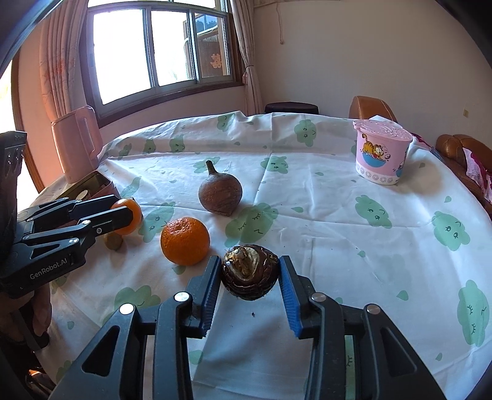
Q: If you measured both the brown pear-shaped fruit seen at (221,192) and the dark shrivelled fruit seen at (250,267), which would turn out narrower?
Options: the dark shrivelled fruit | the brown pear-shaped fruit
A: the dark shrivelled fruit
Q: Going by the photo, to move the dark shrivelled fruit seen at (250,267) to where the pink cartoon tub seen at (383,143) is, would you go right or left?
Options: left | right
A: right
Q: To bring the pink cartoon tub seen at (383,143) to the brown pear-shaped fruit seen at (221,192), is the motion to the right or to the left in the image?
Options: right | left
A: left
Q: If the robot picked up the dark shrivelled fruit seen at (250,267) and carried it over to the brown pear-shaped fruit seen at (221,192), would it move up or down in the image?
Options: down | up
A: up
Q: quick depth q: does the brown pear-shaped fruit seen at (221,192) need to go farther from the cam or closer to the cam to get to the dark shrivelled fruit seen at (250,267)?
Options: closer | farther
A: closer
